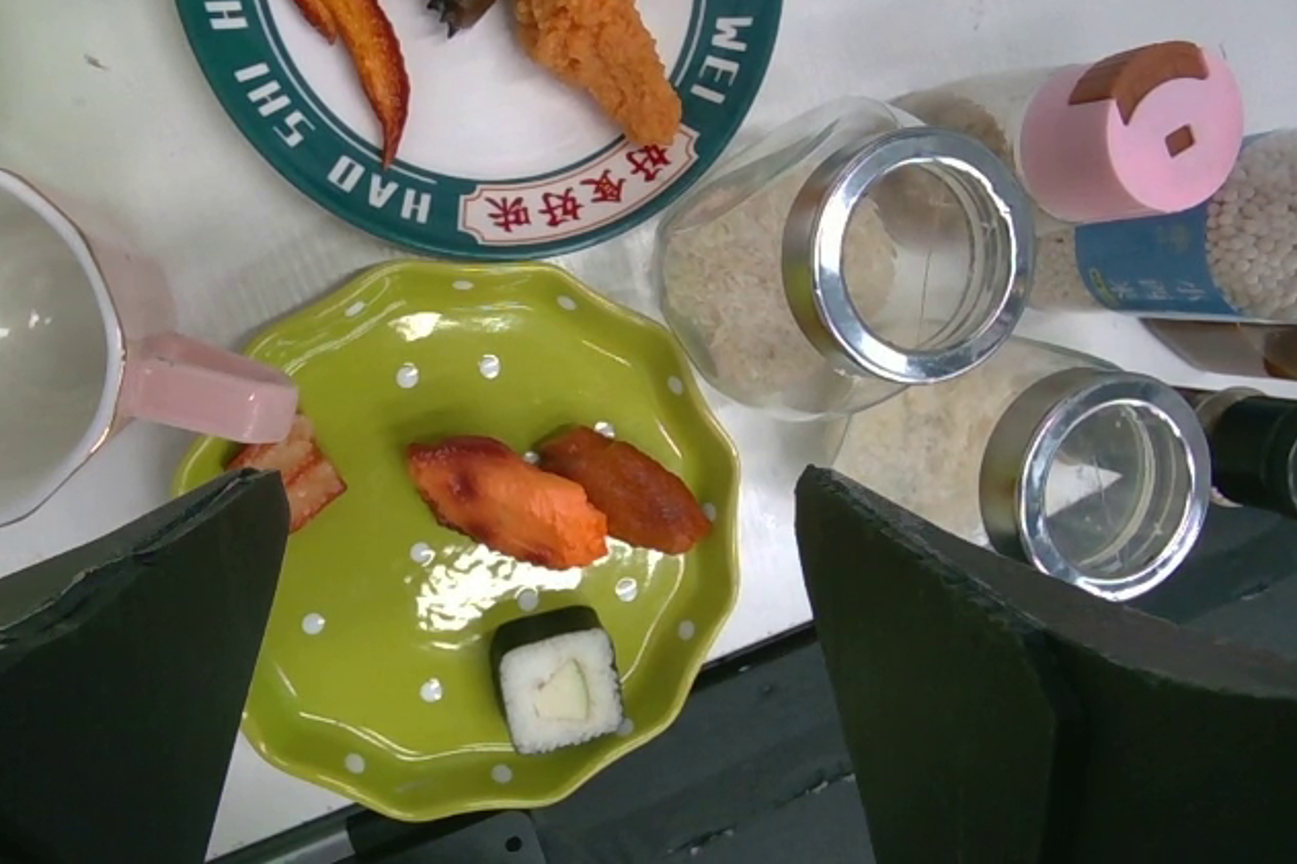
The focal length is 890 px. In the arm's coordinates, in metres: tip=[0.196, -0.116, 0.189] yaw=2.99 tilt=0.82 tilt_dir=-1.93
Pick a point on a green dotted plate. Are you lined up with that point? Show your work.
Green dotted plate: at (446, 349)
Where the gripper would land if lowered straight down: (437, 395)
Gap right in the picture ≈ 0.004 m
Gap up in the picture ≈ 0.017 m
Picture right, in the arm's axes = (cos(yaw), sin(yaw)) = (cos(2.99), sin(2.99)) = (-0.989, 0.151)
Picture up, in the arm's axes = (-sin(yaw), cos(yaw)) = (-0.151, -0.989)
Move = gap right · picture right + gap up · picture up = 0.004 · (-0.989, 0.151) + 0.017 · (-0.151, -0.989) = (-0.007, -0.016) m
New position = tip + move = (0.196, -0.116) + (-0.007, -0.016) = (0.189, -0.132) m
Distance to move = √((-0.007)² + (-0.016)²) = 0.017 m
Lined up (within 0.02 m)? 0.017 < 0.02, so yes
